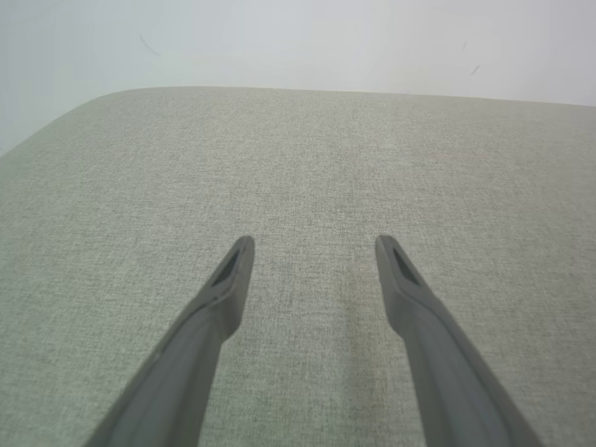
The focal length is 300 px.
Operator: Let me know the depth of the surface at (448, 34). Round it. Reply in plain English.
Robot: Measured from the camera, the surface at (448, 34) is 51cm away.
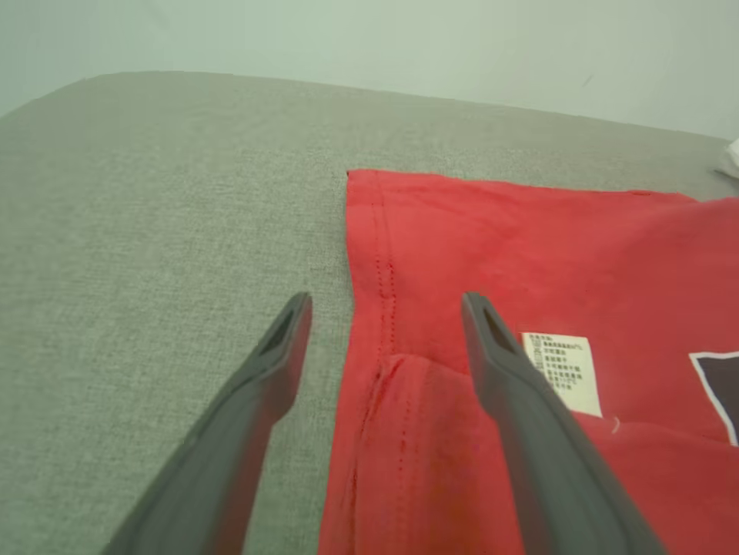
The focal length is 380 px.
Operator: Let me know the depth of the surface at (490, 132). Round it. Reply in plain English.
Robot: Measured from the camera, the surface at (490, 132) is 30cm away.
